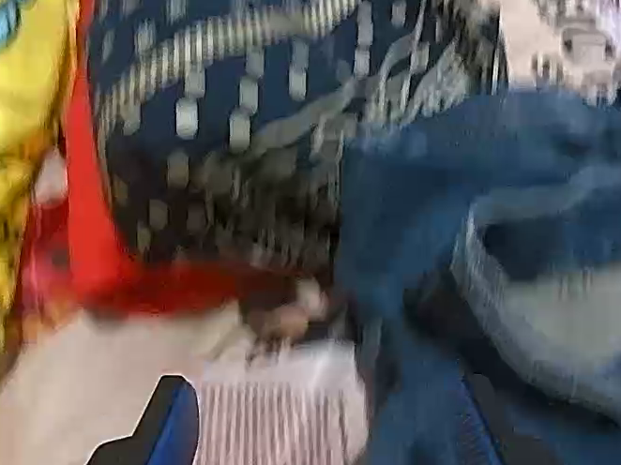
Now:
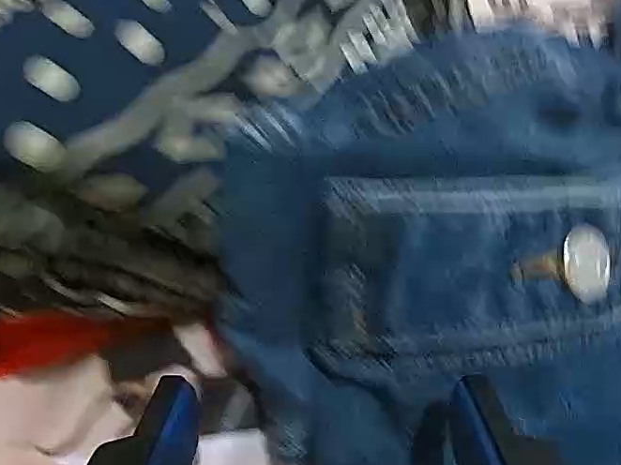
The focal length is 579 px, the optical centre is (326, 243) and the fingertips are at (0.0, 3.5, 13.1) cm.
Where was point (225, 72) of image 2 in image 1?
[347, 103]
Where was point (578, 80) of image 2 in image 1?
[586, 125]
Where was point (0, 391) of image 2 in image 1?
[149, 330]
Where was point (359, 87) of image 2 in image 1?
[431, 121]
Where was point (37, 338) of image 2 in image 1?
[189, 288]
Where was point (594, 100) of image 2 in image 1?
[596, 139]
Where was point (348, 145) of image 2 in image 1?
[424, 156]
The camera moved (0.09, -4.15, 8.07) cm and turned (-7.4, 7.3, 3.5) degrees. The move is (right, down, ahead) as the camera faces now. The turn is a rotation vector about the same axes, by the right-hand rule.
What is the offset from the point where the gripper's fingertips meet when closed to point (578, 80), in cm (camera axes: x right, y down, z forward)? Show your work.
Same point in image 1: (586, 125)
Lens distortion: significant, but it mostly cancels in the depth
Corrected for the turn = (586, 125) rotated by (7.4, -7.3, -3.5) degrees = (500, 39)
Parallax in x = 500 − 578 = -78 px
Pixels from centre = 500 − 326 = 174 px
Depth = (focal length × move right − pixels from centre × move ahead) / parallax = (579 × 0.09 − 174 × 8.07) / (-78) = (52.11 − 1404.18) / (-78) = -1352.07 / (-78) = 17.3 cm
Right of the camera ≈ 8.3 cm
Down from the camera ≈ -5.4 cm
Offset = (right, down, depth) − fingertips = (8.3, -5.4, 17.3) − (0.0, 3.5, 13.1) = (8.3, -8.9, 4.2) cm
Would closing now pinch that exact spot? no
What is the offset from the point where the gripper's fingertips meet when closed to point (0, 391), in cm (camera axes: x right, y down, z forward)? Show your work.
Same point in image 1: (149, 330)
Lens distortion: too large to triangulate
Estimated depth ≈ 18.7 cm
Right of the camera ≈ -12.2 cm
Down from the camera ≈ 5.6 cm
Offset = (right, down, depth) − fingertips = (-12.2, 5.6, 18.7) − (0.0, 3.5, 13.1) = (-12.2, 2.1, 5.6) cm
Would closing now pinch that exact spot? no
